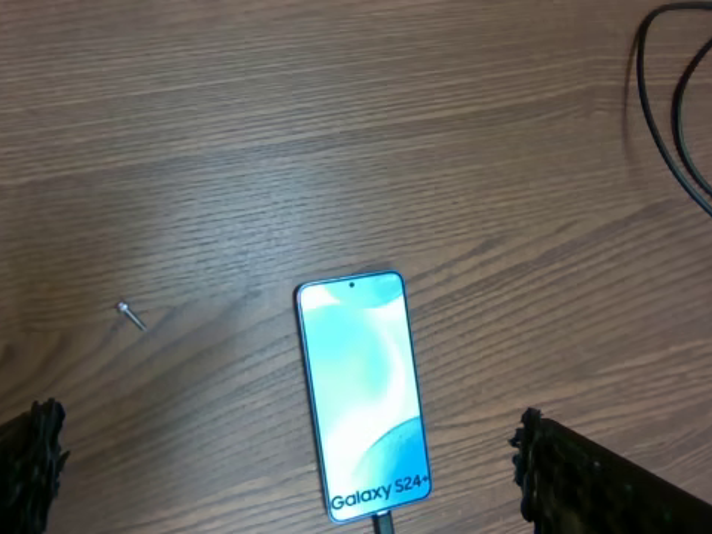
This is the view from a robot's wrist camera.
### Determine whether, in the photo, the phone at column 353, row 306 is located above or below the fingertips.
In the photo, the phone at column 353, row 306 is above the fingertips.

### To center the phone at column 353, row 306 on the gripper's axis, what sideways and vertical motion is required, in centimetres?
Move 4.0 cm right and 9.0 cm down.

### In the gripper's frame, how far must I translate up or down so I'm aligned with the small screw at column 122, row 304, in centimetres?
Shift 7.5 cm down.

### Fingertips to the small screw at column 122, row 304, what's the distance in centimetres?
The gap is 22.0 cm.

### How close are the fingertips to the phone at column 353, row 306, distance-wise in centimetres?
roughly 22.5 cm

